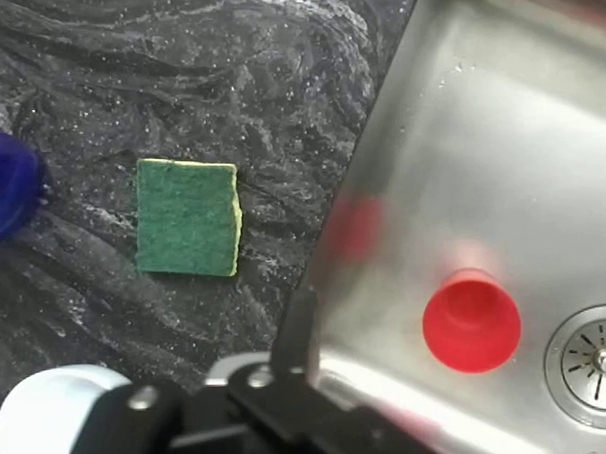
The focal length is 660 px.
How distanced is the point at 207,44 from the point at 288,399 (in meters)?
0.389

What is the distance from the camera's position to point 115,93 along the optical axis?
1.596 ft

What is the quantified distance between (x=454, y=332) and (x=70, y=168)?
335 millimetres

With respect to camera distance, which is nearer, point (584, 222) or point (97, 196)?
point (97, 196)

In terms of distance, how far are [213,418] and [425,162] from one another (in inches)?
19.20

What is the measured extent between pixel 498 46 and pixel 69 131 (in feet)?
1.116

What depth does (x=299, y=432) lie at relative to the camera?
9.5 centimetres

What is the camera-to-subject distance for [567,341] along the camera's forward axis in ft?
1.892

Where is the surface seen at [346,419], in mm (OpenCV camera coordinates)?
(7, 28, 96)

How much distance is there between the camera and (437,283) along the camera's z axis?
1.934 feet

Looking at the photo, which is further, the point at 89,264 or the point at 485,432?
the point at 485,432

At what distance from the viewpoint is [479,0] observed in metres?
0.512

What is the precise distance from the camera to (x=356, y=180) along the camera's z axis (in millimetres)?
529

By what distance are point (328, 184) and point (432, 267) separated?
0.592 ft

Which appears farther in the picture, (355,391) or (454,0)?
(355,391)

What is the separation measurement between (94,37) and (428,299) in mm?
345

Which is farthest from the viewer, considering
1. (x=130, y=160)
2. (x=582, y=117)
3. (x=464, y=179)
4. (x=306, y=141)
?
(x=464, y=179)

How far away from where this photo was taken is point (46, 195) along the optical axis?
1.690ft

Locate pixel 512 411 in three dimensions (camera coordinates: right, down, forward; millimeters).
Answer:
(191, 169, 581)

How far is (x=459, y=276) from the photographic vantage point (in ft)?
1.746

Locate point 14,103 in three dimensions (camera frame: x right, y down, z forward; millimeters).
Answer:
(-208, -91, 510)

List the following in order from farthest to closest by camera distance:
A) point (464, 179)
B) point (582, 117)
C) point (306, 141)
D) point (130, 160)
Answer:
point (464, 179), point (582, 117), point (130, 160), point (306, 141)

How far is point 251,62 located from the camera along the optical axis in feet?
1.492
